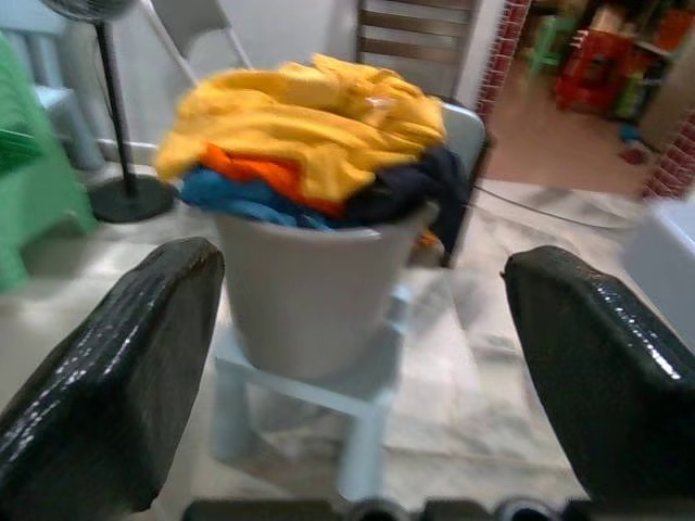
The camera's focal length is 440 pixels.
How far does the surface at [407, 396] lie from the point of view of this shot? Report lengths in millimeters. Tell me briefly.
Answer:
Around 1028 millimeters.
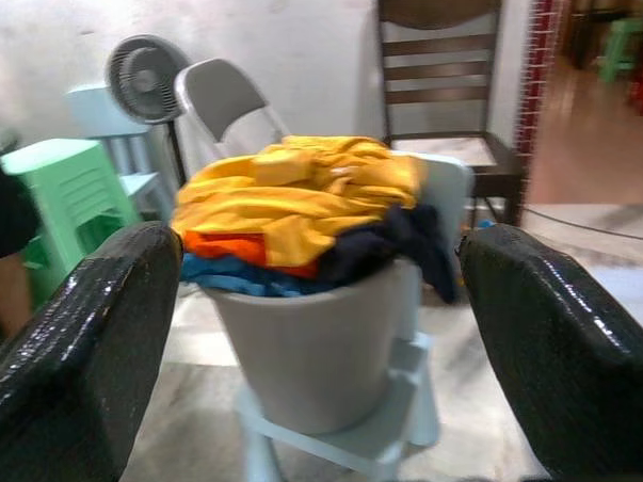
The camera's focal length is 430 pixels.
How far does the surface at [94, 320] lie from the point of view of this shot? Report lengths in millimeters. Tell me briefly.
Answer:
Around 63 millimeters.
